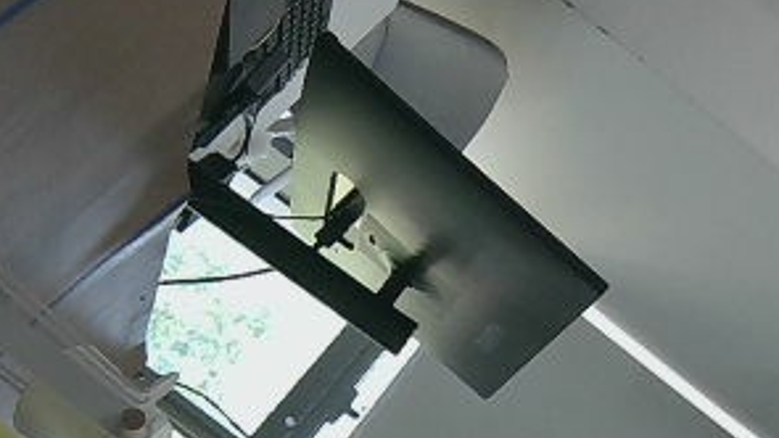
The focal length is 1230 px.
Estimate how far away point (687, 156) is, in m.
2.474
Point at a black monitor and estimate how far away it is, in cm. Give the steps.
Pixel: (421, 246)
Endpoints: (294, 149), (527, 359)
Span in pixels = √((527 - 294)² + (359 - 149)²) = 314 px
Real span ≈ 31.1 cm
Depth = focal length × real span / span in pixels = 1230 × 31.1 / 314 = 121.8 cm
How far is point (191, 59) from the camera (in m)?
0.882
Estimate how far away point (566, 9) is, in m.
2.367
